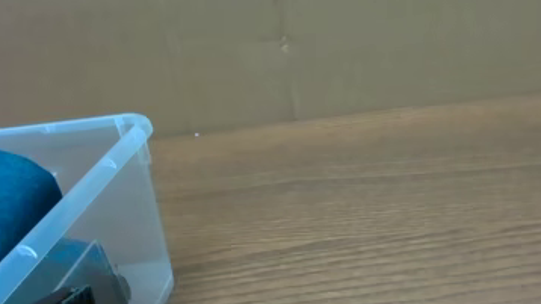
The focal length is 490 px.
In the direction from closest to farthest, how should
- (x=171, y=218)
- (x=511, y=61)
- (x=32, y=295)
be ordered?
(x=32, y=295) → (x=171, y=218) → (x=511, y=61)

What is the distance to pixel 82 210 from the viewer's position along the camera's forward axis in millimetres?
269

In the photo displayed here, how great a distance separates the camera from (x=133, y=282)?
0.349 m

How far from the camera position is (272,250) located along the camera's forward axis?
41.8cm

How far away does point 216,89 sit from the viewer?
655 millimetres

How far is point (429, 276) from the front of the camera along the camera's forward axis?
351 mm

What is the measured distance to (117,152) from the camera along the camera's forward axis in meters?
0.318

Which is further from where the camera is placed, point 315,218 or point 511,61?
point 511,61

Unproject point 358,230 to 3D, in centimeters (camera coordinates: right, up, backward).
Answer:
(7.6, -6.7, -41.6)

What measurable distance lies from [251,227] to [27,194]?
7.92 inches

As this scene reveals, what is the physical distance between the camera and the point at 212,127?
0.681 metres

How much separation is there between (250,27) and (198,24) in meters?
0.065

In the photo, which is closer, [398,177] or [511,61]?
[398,177]

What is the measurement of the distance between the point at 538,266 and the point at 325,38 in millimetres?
369

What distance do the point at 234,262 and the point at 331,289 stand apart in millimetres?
91

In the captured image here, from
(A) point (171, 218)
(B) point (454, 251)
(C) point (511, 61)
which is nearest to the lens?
(B) point (454, 251)

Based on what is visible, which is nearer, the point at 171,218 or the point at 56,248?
the point at 56,248

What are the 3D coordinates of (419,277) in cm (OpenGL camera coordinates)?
(10.9, -9.2, -35.2)

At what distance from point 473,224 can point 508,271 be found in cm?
5.9

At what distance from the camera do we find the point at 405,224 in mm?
409

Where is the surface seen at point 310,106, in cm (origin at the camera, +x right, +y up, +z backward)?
(5.4, 6.0, -64.4)

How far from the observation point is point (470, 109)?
1.879ft

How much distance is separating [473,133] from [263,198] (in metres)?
0.241
